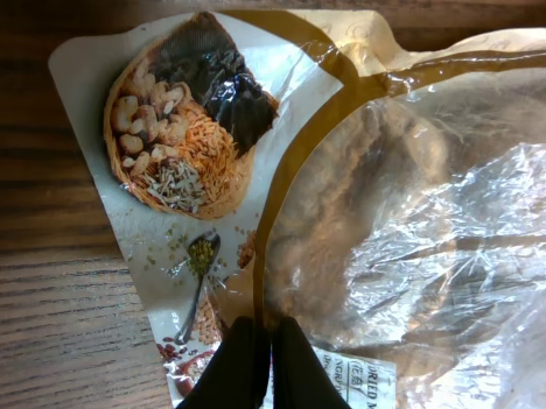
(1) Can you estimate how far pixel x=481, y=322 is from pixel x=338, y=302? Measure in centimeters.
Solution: 5.9 cm
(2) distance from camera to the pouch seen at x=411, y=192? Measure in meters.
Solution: 0.113 m
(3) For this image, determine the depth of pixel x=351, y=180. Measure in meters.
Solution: 0.105 m
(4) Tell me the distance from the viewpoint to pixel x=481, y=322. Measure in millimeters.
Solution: 139 mm
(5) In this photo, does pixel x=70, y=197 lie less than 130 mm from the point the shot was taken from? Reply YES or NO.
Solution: YES
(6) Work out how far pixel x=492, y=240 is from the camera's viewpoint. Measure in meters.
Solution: 0.129 m
